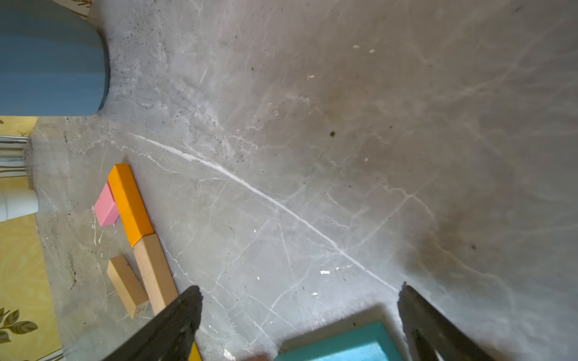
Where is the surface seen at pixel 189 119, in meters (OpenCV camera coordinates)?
(-0.099, -0.055, 0.190)

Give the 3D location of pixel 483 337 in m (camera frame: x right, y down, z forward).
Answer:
(0.088, 0.068, 0.095)

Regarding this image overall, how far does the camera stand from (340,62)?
118mm

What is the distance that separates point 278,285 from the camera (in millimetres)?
152

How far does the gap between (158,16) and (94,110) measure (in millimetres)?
150

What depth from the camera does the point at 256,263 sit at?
0.162 metres

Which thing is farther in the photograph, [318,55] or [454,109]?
[318,55]

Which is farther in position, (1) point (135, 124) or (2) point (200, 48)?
(1) point (135, 124)

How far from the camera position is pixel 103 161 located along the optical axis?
11.53 inches

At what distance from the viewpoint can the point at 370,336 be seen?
111 mm

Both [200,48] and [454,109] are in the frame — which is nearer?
[454,109]

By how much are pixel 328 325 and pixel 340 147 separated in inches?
4.29

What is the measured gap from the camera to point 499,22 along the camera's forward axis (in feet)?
0.279

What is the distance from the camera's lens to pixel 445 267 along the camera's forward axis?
0.100 m

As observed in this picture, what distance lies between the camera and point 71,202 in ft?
1.215

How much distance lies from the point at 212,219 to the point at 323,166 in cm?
11.5

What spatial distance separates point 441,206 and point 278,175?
9.6cm

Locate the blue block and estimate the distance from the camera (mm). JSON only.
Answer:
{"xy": [341, 345], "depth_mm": 120}
